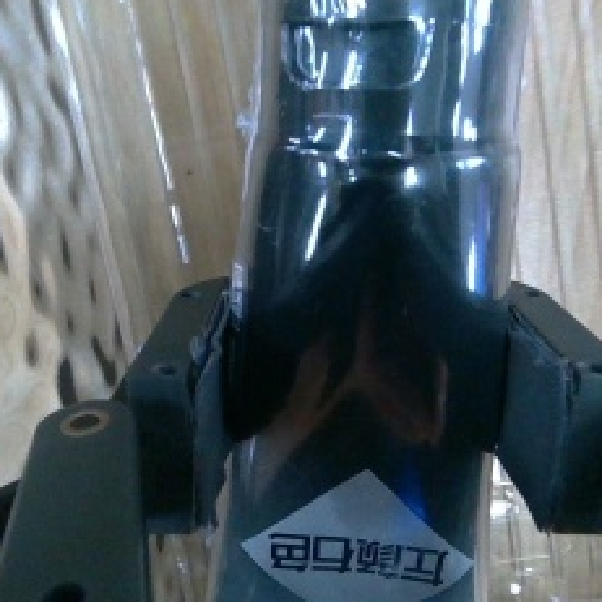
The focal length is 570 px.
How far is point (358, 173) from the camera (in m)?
0.071
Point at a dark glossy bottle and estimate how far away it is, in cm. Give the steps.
Position in the image: (363, 394)
Opposite edges: (233, 279), (498, 297)
Span in pixels = sqrt((498 - 233)^2 + (297 - 279)^2) = 266 px
Real span: about 3.8 cm
Distance from the camera = focal length * real span / span in pixels = 570 * 3.8 / 266 = 8.1 cm
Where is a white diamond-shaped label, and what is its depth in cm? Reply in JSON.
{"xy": [355, 551], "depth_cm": 7.8}
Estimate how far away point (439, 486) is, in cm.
7.6
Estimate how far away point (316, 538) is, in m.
0.078
